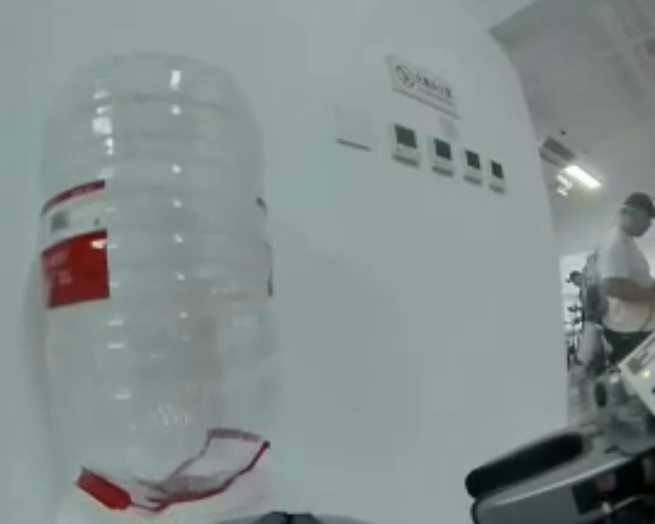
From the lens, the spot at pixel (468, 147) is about 1055 mm away.
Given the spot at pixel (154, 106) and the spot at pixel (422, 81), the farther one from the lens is the spot at pixel (422, 81).
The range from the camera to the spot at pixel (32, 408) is 355 mm.
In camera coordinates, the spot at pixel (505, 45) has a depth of 1469 mm.
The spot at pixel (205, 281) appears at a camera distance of 299 mm.
